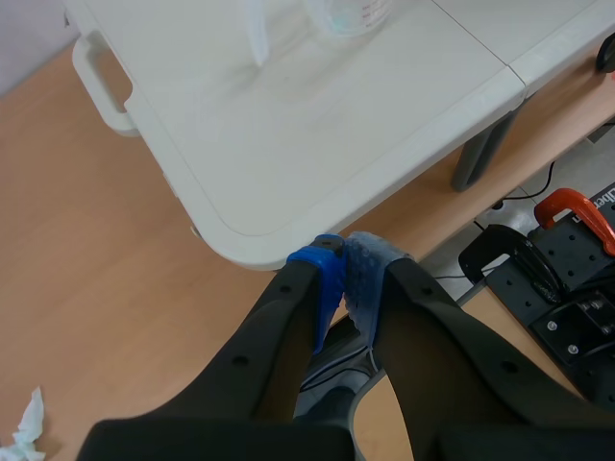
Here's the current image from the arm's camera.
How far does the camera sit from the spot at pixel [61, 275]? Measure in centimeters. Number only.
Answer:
58.8
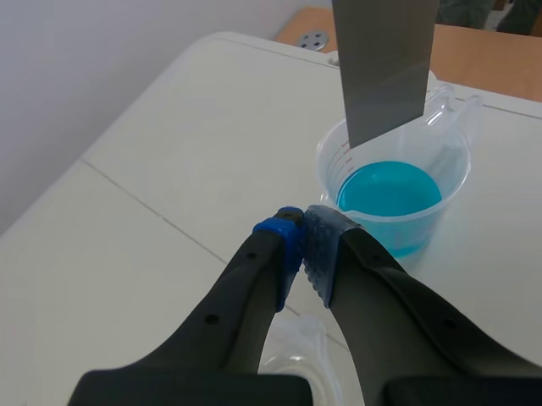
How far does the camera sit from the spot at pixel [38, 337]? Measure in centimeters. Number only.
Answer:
32.2
